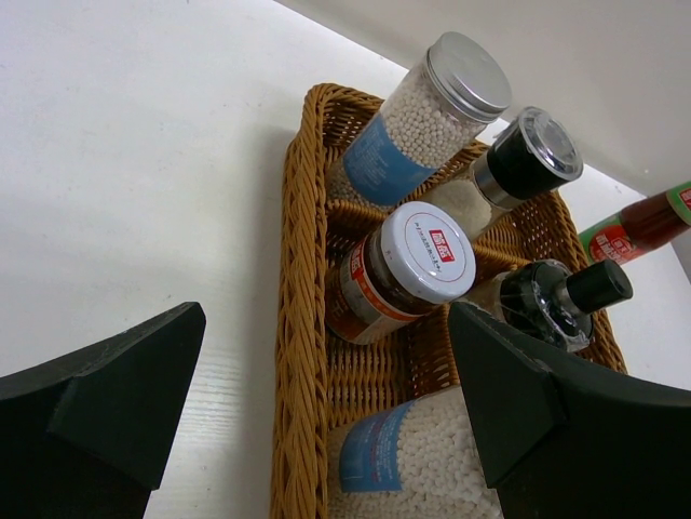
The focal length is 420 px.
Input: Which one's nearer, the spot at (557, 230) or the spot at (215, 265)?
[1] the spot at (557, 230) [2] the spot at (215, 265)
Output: [2]
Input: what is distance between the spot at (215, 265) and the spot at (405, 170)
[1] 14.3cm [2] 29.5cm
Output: [1]
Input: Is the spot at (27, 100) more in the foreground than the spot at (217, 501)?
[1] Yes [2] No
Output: [2]
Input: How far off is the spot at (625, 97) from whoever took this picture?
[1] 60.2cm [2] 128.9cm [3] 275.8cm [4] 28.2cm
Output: [1]
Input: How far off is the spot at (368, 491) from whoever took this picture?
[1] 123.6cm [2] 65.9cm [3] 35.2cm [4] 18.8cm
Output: [4]
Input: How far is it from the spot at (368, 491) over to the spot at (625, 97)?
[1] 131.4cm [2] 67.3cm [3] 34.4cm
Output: [2]
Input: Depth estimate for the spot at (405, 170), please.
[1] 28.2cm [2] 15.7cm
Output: [1]
